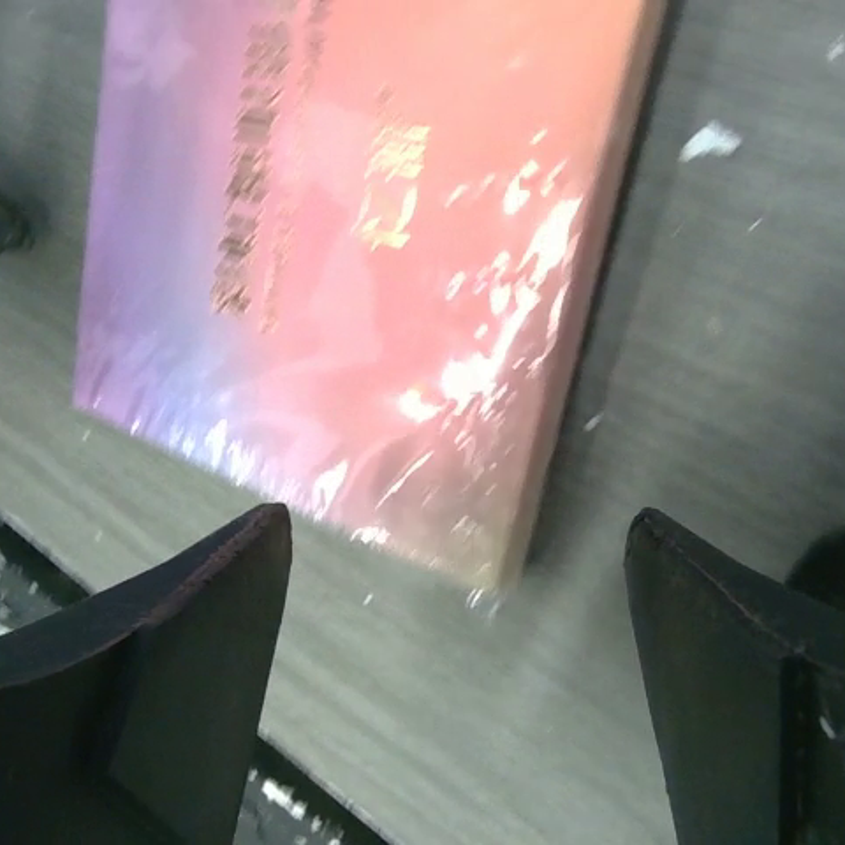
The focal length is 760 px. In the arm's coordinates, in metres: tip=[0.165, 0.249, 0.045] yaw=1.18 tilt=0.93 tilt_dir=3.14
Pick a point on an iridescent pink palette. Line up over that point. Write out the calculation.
Iridescent pink palette: pixel (360, 154)
Going straight down, the gripper lands at: (493, 512)
Error right in the picture ≈ -0.031 m
Error up in the picture ≈ 0.080 m
Picture right, in the arm's axes = (cos(yaw), sin(yaw)) = (cos(1.18), sin(1.18)) = (0.381, 0.925)
Picture up, in the arm's axes = (-sin(yaw), cos(yaw)) = (-0.925, 0.381)
Move = error right × picture right + error up × picture up = -0.031 × (0.381, 0.925) + 0.080 × (-0.925, 0.381) = (-0.086, 0.002) m
New position = tip + move = (0.165, 0.249) + (-0.086, 0.002) = (0.079, 0.251) m
Length of the move = √((-0.086)² + 0.002²) = 0.086 m
Lined up already (within 0.02 m)? 0.086 ≥ 0.02, so no
